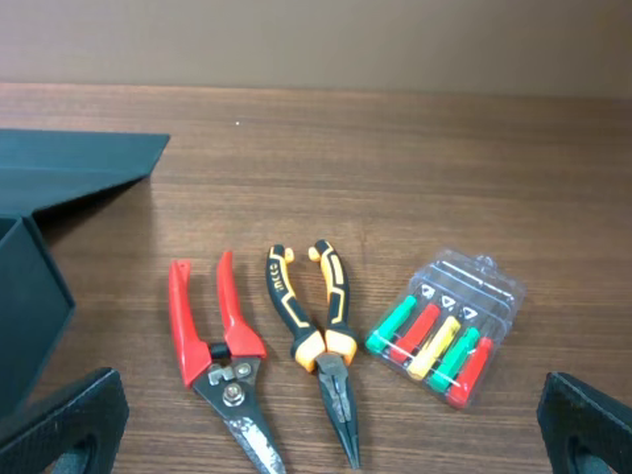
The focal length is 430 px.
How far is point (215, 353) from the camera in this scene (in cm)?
25.9

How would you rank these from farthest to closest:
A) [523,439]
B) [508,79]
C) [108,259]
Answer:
[508,79] → [108,259] → [523,439]

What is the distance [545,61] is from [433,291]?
444 mm

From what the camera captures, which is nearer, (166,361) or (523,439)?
(523,439)

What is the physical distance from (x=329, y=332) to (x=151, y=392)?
11.0cm

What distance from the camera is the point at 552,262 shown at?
1.138 ft

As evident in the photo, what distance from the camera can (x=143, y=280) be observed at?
1.052 ft

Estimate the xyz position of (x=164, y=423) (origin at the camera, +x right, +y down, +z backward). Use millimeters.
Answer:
(-84, 103, -241)

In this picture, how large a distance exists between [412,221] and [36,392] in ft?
0.978

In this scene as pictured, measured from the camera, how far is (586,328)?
297 mm

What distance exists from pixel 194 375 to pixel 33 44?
524mm

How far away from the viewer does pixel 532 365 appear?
27.4cm

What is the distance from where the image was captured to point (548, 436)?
0.090 meters

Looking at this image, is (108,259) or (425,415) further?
(108,259)

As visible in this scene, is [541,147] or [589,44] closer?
[541,147]

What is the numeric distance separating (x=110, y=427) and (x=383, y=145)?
0.429 m

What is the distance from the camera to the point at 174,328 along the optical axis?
0.888ft

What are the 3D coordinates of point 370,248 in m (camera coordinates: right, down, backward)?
(0.045, 0.010, -0.352)

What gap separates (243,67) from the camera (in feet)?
1.866

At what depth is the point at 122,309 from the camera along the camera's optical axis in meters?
0.299

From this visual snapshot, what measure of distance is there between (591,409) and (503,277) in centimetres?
25.1

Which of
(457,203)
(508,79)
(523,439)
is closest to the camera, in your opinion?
(523,439)

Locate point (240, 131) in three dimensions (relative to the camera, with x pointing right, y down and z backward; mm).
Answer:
(-85, -121, -493)
